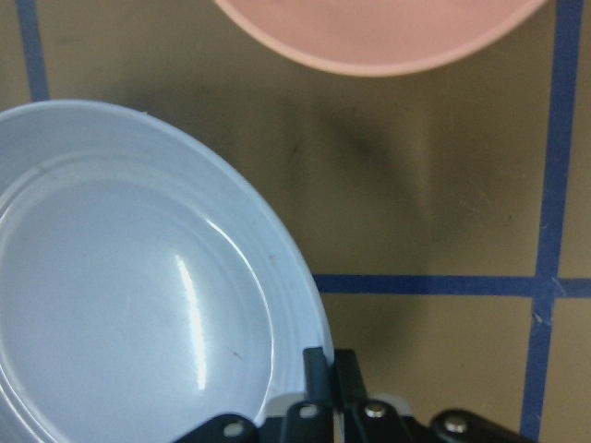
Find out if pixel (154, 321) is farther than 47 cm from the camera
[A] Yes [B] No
B
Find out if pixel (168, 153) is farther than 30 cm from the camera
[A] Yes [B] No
B
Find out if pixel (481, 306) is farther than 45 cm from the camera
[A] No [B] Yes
A
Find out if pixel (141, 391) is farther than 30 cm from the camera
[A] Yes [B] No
B
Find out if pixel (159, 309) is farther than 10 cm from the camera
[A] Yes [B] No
A
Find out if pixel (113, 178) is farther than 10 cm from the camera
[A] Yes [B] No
A
